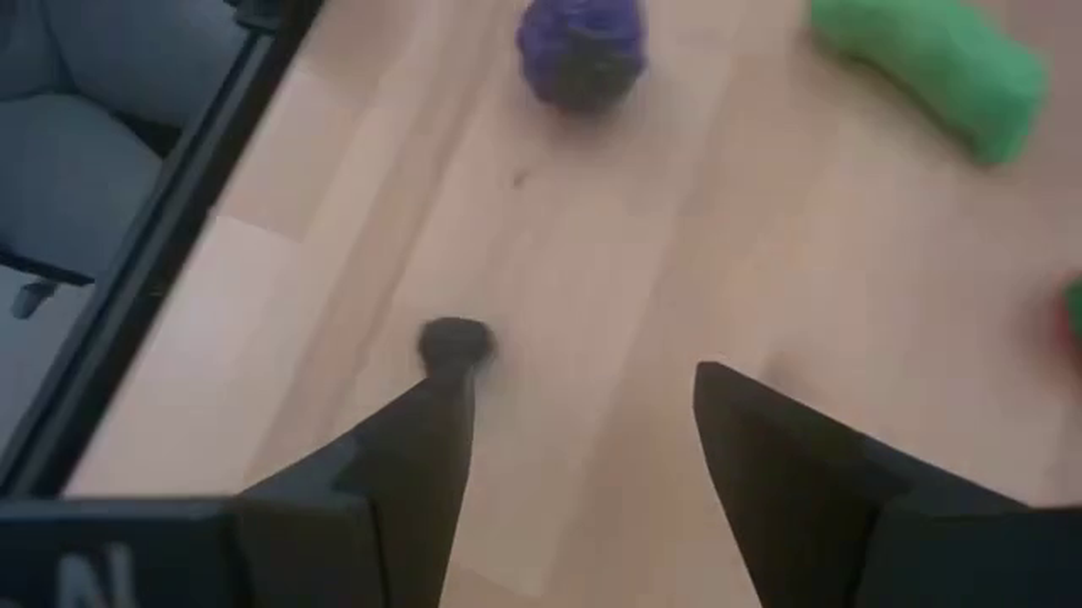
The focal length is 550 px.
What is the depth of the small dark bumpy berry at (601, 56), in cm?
19.5
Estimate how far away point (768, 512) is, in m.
0.085
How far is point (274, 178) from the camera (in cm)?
23.6
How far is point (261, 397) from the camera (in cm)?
21.4
